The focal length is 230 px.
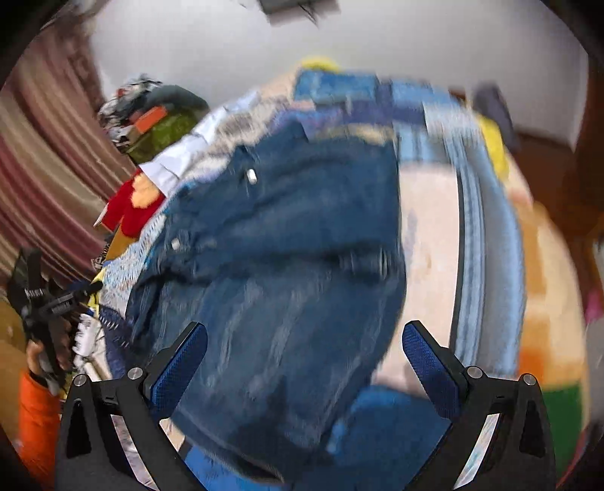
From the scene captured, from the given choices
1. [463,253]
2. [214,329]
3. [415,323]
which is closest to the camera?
[415,323]

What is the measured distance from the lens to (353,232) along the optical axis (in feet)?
0.882

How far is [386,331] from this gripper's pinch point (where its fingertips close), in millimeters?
106

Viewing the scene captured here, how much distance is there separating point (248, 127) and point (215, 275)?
1.554 ft

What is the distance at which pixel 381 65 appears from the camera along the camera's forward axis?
1.001 metres

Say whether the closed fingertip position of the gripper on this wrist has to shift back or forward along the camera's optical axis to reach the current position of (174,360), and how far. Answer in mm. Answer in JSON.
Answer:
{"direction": "back", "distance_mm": 57}

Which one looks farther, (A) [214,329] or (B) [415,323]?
(A) [214,329]

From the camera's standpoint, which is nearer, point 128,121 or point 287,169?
point 287,169

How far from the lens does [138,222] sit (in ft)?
1.843

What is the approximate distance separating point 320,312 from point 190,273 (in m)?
0.280

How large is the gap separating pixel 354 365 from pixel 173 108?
184.8cm

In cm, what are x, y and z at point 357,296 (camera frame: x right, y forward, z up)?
(5.5, 23.2, -4.2)

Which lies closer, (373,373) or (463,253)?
(373,373)

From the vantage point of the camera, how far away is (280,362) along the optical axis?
203 mm

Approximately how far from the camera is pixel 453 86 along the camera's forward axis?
3.125 feet

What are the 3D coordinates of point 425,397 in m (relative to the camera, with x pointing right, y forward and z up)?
(0.093, 0.136, -0.110)

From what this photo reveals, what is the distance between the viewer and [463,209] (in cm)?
24.5

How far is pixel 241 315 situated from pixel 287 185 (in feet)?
0.706

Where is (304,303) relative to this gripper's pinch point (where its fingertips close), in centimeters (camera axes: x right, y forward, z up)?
(-0.1, 12.1, -1.6)

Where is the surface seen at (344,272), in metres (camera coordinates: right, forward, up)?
(0.044, 0.257, -0.020)

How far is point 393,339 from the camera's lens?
0.192 metres

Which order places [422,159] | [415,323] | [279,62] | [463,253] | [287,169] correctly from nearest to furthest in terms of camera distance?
[415,323]
[463,253]
[422,159]
[287,169]
[279,62]

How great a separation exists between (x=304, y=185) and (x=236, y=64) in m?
1.477

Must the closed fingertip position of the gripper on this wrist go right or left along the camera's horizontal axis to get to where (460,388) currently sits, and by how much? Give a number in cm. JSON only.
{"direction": "right", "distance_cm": 5.0}

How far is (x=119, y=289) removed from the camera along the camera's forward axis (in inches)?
14.76

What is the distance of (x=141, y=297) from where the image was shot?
0.385 meters

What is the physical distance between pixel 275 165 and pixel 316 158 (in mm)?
84
